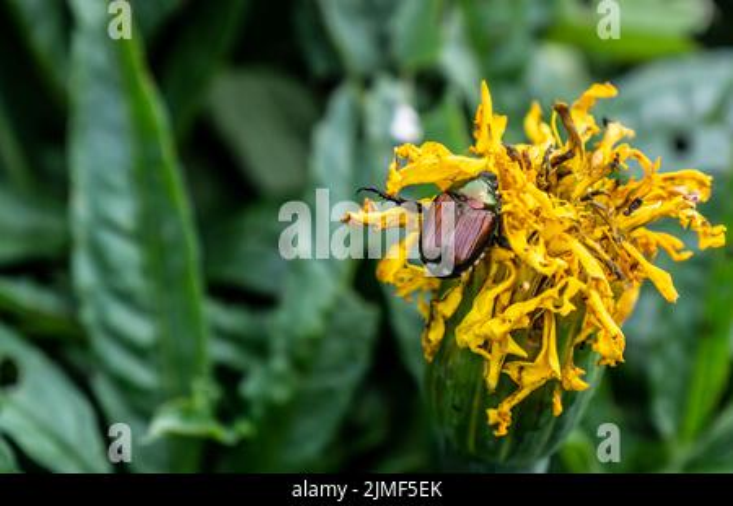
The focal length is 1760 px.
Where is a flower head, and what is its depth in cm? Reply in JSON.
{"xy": [548, 243], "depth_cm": 16.9}
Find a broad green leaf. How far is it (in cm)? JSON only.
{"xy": [308, 274], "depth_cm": 21.2}
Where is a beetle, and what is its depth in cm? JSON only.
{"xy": [463, 228], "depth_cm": 16.6}
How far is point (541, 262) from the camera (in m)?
0.165
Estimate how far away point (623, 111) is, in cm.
24.9
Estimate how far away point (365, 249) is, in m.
0.220
